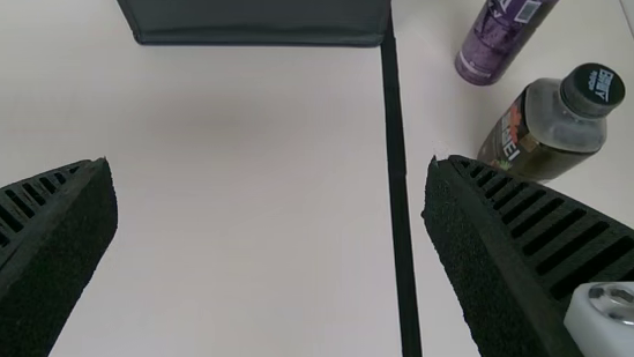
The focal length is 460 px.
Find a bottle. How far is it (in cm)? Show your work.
Pixel: (550, 129)
Opposite edges: (521, 95), (593, 153)
Size in the image = sqrt((593 - 521)^2 + (153 - 95)^2) = 92 px
True size: about 7.1 cm
Depth = focal length * true size / size in the image = 460 * 7.1 / 92 = 35.5 cm
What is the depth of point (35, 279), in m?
0.078
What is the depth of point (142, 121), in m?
0.491
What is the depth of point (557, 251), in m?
0.076
